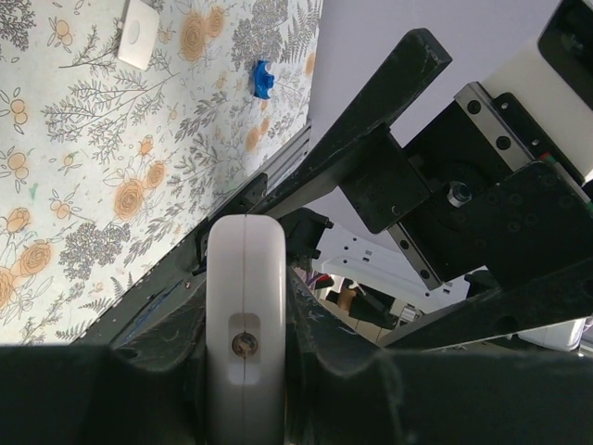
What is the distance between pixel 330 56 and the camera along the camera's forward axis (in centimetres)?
74.0

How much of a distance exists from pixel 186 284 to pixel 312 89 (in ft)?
1.518

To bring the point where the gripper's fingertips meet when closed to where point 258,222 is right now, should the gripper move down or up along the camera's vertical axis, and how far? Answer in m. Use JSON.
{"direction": "up", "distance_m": 0.020}

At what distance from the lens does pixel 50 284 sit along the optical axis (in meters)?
0.318

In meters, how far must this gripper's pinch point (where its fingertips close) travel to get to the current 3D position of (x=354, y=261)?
0.397

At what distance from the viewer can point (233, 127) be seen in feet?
1.748

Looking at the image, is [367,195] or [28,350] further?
[367,195]

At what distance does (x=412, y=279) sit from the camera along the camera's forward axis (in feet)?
1.707

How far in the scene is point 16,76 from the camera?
0.236 metres

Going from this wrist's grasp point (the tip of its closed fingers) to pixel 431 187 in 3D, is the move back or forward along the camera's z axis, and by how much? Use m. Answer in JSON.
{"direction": "forward", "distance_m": 0.059}

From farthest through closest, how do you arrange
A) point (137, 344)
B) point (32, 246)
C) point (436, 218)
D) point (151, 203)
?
point (151, 203)
point (32, 246)
point (436, 218)
point (137, 344)

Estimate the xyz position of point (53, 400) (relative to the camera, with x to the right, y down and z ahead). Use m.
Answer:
(-0.023, 0.017, 0.035)

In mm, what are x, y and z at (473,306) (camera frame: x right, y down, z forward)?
(74, 35, 174)

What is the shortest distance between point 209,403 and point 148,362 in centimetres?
1.8

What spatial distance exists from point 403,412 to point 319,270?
49.1cm

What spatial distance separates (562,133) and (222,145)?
411 mm

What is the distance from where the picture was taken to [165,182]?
42.4 centimetres

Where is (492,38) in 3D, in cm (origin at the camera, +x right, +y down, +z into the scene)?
(29.9, -28.2, 63.8)

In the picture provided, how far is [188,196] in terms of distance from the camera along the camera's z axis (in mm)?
481

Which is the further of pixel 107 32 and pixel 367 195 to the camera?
pixel 107 32

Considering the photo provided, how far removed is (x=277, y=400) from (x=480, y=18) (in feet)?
2.323

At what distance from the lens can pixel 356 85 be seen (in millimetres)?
756

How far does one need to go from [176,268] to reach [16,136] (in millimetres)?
288

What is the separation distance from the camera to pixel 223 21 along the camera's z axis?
427mm

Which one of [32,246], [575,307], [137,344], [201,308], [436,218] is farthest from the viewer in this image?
[32,246]

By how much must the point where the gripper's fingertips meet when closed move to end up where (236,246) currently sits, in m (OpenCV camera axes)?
(0.003, -0.015, -0.067)

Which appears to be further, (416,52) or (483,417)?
(416,52)
